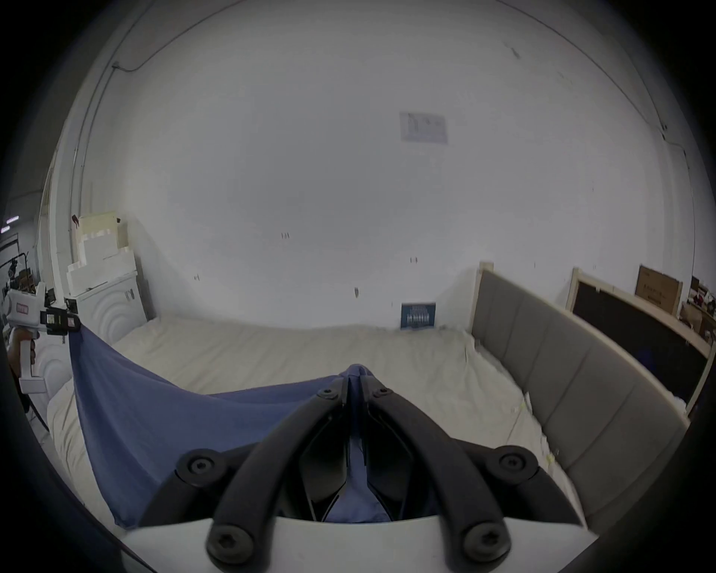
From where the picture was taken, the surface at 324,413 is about 7.1 cm away.
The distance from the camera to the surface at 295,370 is 71.3 cm.
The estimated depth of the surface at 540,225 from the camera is 85.5 cm.
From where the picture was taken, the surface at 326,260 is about 99.1 cm away.
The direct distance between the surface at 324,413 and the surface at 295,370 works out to 72.4 cm.
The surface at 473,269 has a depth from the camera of 96.0 cm.
